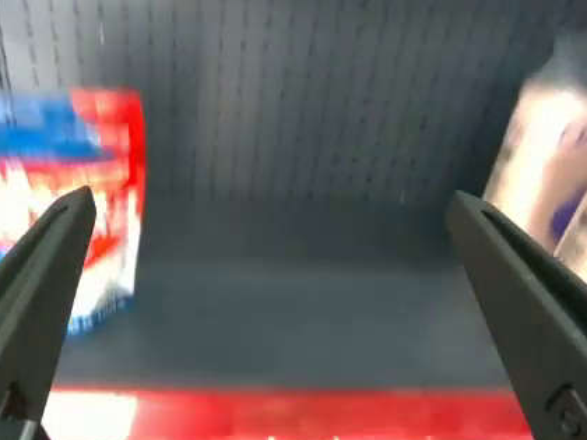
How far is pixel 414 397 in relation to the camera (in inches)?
13.88

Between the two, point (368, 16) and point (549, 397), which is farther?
point (368, 16)

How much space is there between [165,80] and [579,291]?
1.626 ft

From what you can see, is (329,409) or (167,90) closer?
(329,409)

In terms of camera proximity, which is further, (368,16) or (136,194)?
(368,16)

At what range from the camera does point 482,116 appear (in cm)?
61.3

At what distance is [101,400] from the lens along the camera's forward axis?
11.97 inches

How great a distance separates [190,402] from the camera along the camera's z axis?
31.7 centimetres

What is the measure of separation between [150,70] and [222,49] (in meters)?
0.086

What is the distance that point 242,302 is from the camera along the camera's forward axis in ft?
1.344

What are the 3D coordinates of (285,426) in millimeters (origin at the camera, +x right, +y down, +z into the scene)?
(-6, 150, 331)

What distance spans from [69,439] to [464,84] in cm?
56.4

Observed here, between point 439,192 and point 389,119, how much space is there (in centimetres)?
13.2

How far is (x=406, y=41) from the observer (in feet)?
1.809

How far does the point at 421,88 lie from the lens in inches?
22.99

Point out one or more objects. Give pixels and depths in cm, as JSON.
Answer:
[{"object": "bag", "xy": [24, 197], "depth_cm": 28.7}]

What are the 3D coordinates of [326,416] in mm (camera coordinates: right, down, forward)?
(23, 144, 337)

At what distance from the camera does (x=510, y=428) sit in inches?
14.42
